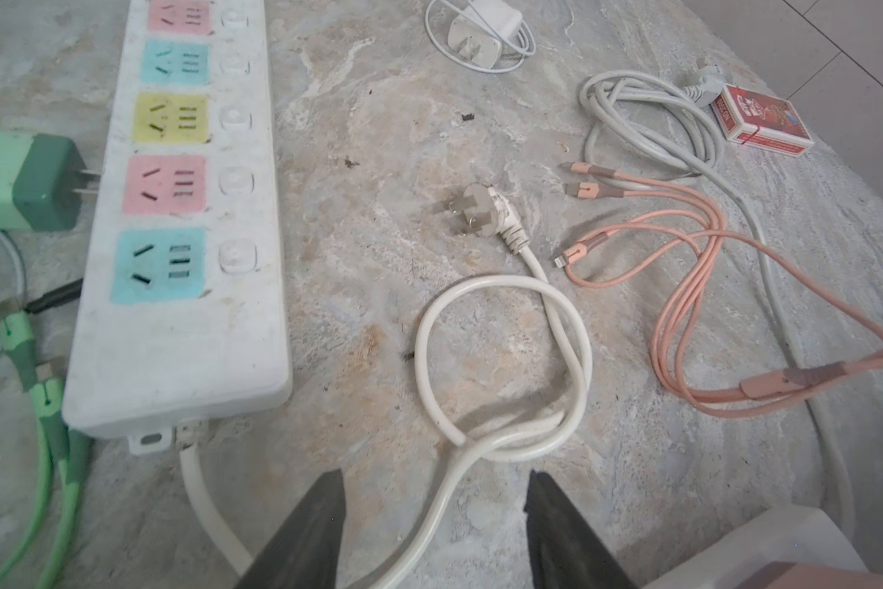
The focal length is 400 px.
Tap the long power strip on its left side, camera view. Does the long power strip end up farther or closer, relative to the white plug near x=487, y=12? closer
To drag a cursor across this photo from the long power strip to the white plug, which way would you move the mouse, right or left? right
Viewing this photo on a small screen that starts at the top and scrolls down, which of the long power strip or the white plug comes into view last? the long power strip
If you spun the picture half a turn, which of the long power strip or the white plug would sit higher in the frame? the long power strip
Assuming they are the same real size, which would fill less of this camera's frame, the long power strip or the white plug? the white plug
